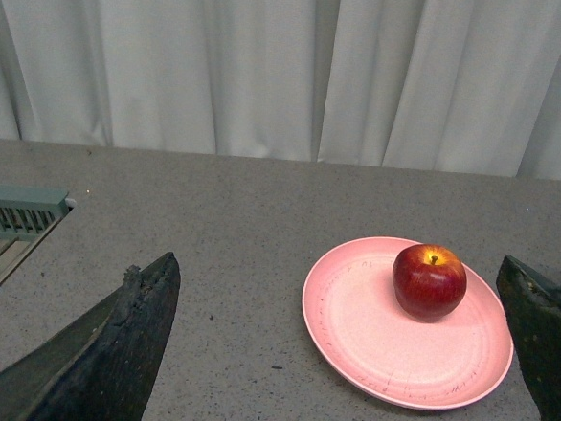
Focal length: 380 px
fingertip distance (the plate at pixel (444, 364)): 35.1 centimetres
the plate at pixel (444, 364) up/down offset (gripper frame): down 27.4 centimetres
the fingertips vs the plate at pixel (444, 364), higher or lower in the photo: higher
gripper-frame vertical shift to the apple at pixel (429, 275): down 20.3 centimetres
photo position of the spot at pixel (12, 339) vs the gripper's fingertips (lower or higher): lower
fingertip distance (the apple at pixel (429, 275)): 32.8 centimetres
